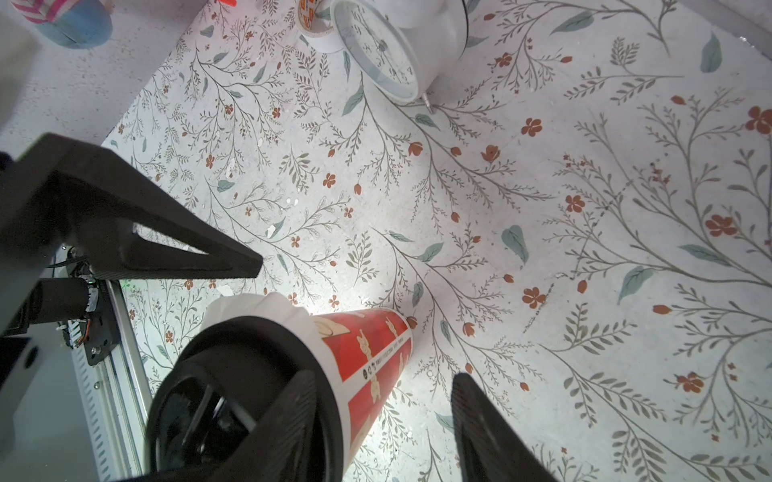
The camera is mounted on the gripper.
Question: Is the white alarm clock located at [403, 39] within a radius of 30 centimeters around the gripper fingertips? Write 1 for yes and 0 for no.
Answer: 1

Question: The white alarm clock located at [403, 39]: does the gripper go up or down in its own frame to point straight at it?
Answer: up

